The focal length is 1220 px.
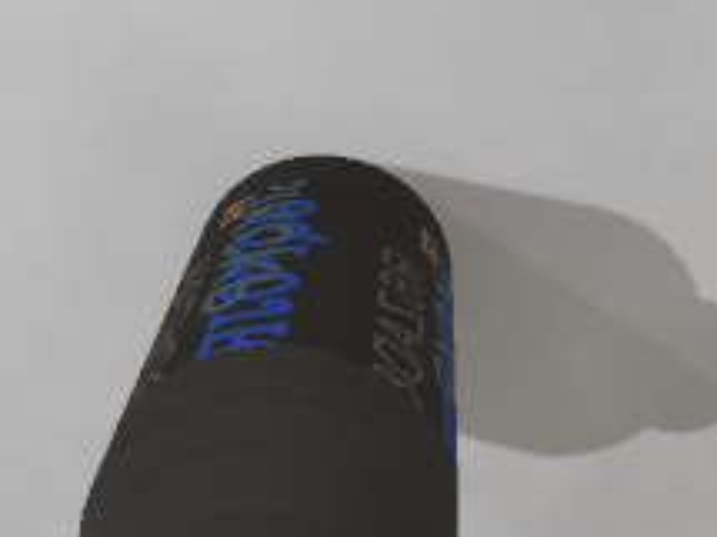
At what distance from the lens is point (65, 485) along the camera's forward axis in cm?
31.3

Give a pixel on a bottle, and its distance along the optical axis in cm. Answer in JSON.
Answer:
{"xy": [291, 461], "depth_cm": 17.6}

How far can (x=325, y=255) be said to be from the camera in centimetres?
22.5

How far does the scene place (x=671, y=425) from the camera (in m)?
0.30

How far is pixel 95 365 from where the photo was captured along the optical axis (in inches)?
11.71

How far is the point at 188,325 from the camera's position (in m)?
0.21

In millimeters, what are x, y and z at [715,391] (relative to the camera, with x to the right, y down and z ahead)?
(85, 29, 291)

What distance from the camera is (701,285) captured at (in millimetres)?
279

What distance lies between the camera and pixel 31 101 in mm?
269

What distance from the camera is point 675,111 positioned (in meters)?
0.26
